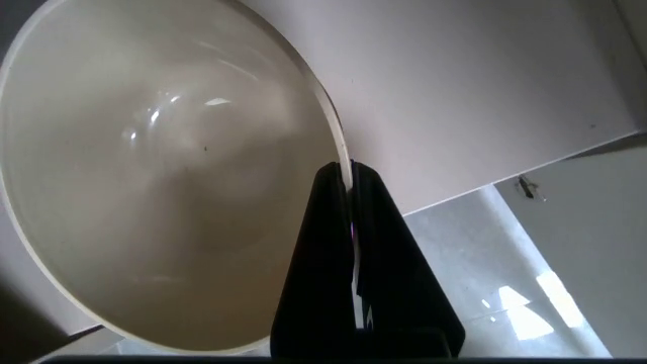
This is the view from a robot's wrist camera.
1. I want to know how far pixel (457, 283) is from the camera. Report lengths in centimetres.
56.6 cm
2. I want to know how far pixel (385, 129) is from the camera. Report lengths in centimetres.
20.9 cm
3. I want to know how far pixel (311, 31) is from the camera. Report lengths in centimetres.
20.7 cm
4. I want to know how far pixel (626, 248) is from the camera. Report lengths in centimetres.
25.8 cm
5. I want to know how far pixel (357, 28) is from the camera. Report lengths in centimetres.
20.3 cm
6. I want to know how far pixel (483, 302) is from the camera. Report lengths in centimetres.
55.4 cm
